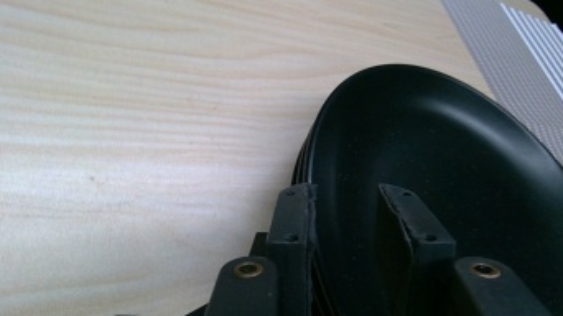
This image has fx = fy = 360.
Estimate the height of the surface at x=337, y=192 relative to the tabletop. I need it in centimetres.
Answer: Its height is 2.6 cm.
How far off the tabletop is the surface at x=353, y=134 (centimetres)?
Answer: Its height is 3.1 cm.
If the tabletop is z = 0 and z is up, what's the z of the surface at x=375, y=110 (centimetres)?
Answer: Its height is 3.5 cm.
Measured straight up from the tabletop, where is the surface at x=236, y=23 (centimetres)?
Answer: It's 0.0 cm up.
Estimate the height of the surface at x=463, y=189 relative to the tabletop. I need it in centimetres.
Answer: It's 2.6 cm up.
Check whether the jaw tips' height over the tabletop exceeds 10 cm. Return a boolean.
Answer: False
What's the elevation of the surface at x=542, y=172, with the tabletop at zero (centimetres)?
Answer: Its height is 4.7 cm.
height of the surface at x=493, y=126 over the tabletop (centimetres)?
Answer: Its height is 4.5 cm.
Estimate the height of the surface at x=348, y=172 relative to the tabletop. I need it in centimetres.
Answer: It's 2.6 cm up.
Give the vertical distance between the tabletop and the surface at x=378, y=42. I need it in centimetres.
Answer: Its height is 0.0 cm.
